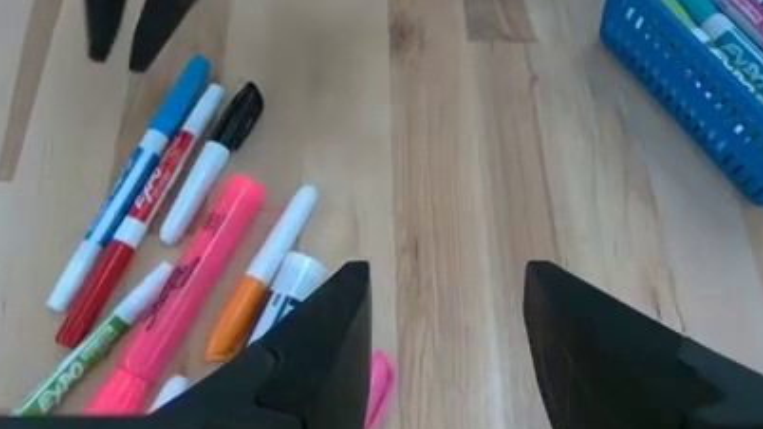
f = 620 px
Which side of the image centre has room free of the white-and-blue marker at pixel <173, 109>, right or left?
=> right
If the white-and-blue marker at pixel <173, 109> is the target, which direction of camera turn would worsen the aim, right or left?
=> right
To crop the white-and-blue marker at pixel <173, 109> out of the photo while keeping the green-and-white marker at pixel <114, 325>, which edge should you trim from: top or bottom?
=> top
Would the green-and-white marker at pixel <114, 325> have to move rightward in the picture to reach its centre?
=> yes
